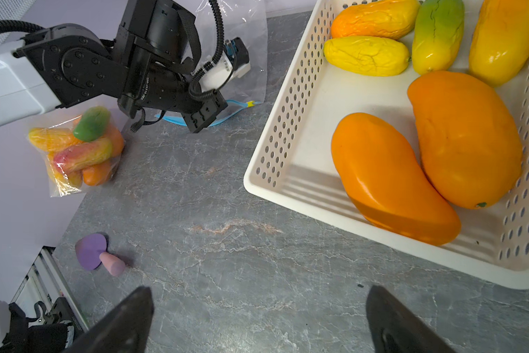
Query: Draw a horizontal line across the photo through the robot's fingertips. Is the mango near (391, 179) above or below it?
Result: Above
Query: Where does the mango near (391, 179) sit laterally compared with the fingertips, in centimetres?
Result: 12.7 cm right
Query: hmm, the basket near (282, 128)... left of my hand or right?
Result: Right
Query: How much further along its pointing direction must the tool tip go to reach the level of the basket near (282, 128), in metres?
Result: 0.256 m
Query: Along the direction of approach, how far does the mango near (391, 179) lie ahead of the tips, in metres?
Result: 0.134 m
